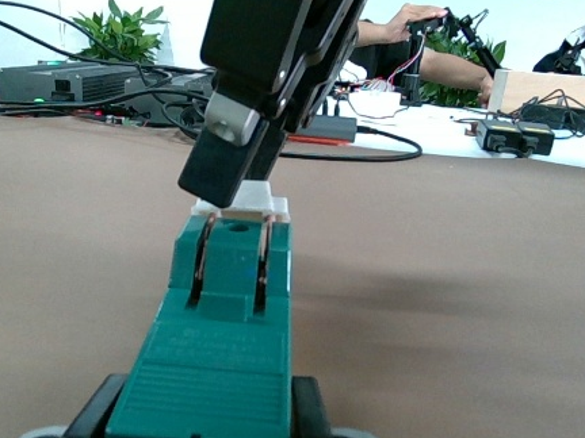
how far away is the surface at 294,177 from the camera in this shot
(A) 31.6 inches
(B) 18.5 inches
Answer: B
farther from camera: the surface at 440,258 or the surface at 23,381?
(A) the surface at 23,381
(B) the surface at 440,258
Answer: B
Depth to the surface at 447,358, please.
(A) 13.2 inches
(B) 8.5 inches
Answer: B
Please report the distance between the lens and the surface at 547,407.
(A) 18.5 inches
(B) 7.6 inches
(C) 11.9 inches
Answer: B
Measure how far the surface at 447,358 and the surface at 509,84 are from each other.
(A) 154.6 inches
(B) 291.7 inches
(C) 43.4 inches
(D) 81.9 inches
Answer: C
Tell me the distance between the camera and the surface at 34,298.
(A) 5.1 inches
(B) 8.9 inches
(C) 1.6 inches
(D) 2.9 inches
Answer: B
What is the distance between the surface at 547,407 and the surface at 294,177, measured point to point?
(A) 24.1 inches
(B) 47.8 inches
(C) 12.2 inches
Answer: C
